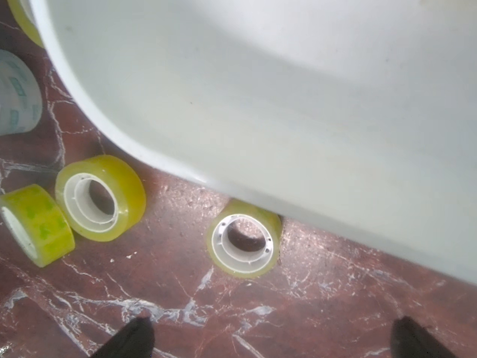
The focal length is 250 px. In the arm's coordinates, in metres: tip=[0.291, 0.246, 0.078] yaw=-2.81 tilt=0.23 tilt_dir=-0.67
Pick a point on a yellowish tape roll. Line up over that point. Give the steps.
Yellowish tape roll: pixel (99, 225)
Spot straight below the gripper: (285, 241)
Gap right in the image ≈ -0.117 m
Gap up in the image ≈ 0.008 m
Image right, in the arm's axes = (cos(yaw), sin(yaw)) = (cos(-2.81), sin(-2.81)) = (-0.946, -0.326)
Image up, in the arm's axes = (-sin(yaw), cos(yaw)) = (0.326, -0.946)
Move = gap right · image right + gap up · image up = -0.117 · (-0.946, -0.326) + 0.008 · (0.326, -0.946) = (0.113, 0.031) m
New position = tip + move = (0.291, 0.246) + (0.113, 0.031) = (0.404, 0.277) m
Length of the move = √(0.113² + 0.031²) = 0.117 m
Lined up already (within 0.02 m)? 0.117 ≥ 0.02, so no
